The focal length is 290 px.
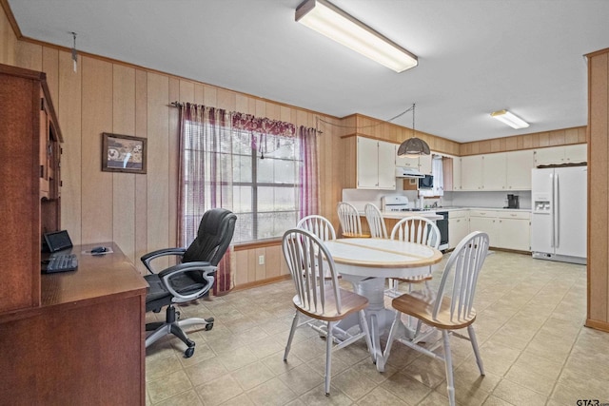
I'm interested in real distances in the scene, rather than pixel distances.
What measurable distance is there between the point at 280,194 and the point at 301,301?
2.24m

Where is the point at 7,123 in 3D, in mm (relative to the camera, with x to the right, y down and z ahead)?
(-1016, -273, 974)

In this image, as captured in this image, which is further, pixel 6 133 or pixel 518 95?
pixel 518 95

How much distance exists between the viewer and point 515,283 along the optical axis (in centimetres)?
371

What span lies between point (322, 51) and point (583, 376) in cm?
303

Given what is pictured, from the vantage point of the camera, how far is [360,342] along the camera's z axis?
225 cm

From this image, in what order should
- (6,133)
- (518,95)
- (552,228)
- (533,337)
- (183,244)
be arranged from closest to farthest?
1. (6,133)
2. (533,337)
3. (183,244)
4. (518,95)
5. (552,228)

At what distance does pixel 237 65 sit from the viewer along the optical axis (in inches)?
110

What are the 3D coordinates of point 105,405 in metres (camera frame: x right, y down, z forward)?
(-0.81, 0.82, 1.16)

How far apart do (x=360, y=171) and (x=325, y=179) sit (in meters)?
0.56

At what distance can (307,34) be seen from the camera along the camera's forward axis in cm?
227

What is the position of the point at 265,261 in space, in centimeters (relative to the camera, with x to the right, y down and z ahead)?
(-52, 78, 375)

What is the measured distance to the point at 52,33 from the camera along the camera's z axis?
88.7 inches

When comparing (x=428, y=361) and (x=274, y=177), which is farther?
(x=274, y=177)

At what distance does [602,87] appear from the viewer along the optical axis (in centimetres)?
247

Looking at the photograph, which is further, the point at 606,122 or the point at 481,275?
the point at 481,275

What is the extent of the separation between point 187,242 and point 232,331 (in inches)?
44.4

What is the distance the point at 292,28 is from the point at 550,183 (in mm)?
5159

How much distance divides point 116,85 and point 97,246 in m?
1.52

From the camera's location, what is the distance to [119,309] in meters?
1.19

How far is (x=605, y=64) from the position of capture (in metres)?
2.47

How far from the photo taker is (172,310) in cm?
226

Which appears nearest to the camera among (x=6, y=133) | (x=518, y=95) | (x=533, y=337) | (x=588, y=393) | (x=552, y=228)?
(x=6, y=133)
